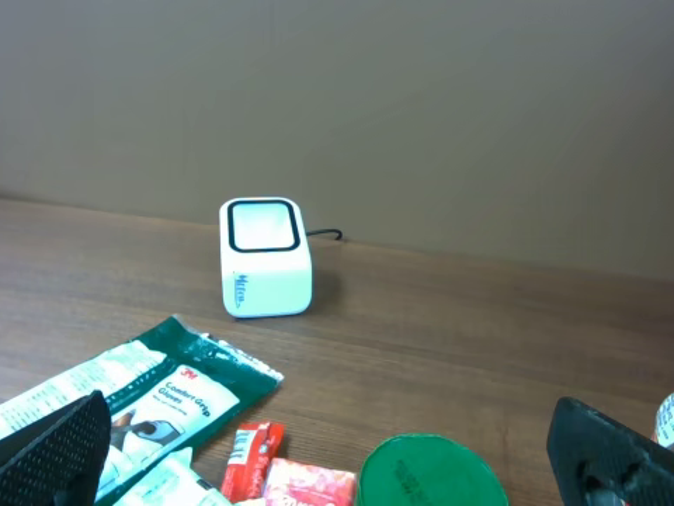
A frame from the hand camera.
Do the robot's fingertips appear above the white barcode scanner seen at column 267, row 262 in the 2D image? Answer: No.
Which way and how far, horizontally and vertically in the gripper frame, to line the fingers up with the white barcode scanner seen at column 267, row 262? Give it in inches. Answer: Left: 2 in / down: 5 in.
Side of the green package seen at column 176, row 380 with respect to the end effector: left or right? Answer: Left.
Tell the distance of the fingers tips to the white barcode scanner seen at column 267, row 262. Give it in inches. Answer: 14 in.
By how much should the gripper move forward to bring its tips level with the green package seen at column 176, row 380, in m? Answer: 0.21 m.
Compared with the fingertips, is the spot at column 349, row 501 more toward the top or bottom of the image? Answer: Bottom.
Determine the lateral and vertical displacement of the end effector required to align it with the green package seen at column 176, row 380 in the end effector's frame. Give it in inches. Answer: Left: 5 in / down: 7 in.
